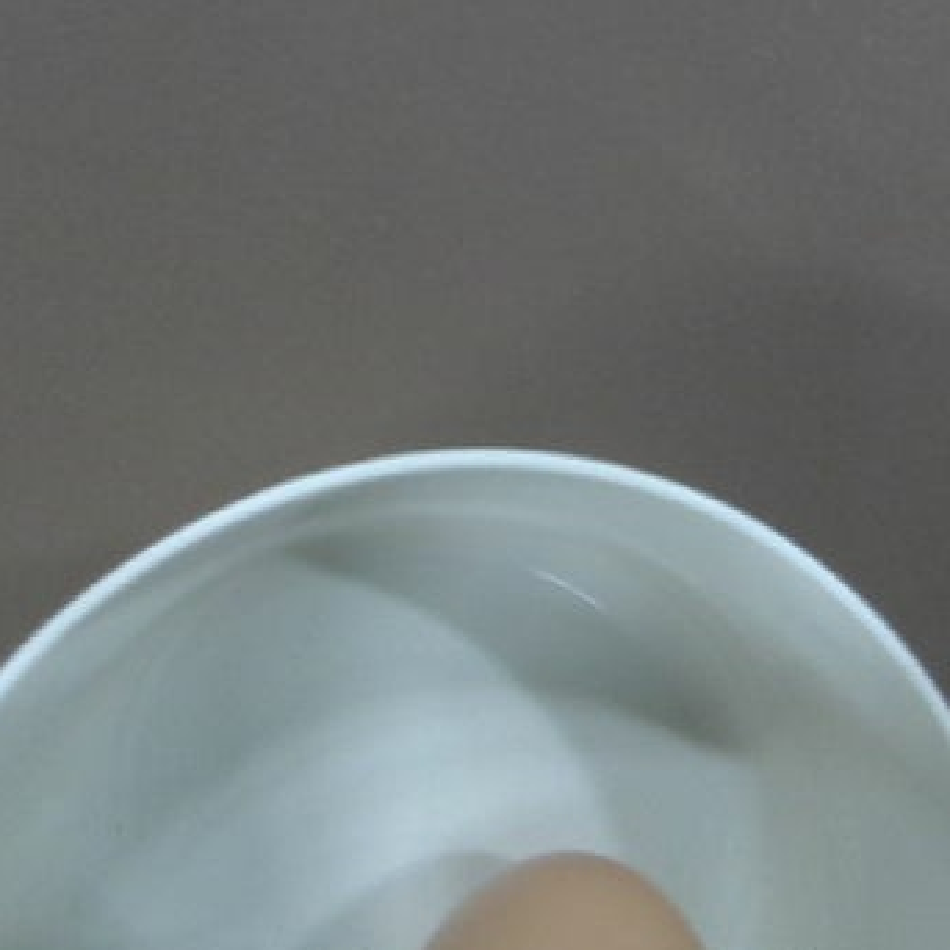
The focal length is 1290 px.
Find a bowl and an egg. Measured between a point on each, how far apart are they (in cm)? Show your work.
Bowl: pixel (402, 674), depth ≈ 16.5 cm
Egg: pixel (569, 920), depth ≈ 15.1 cm
Difference across the image ≈ 3.2 cm
Depth difference = 16.5 - 15.1 = 1.4 cm
Total distance = √(difference across the image² + depth difference²) = √(3.2² + 1.4²) = 3.5 cm
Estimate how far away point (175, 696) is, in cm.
15.9
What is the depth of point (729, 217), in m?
0.177
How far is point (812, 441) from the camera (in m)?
0.179
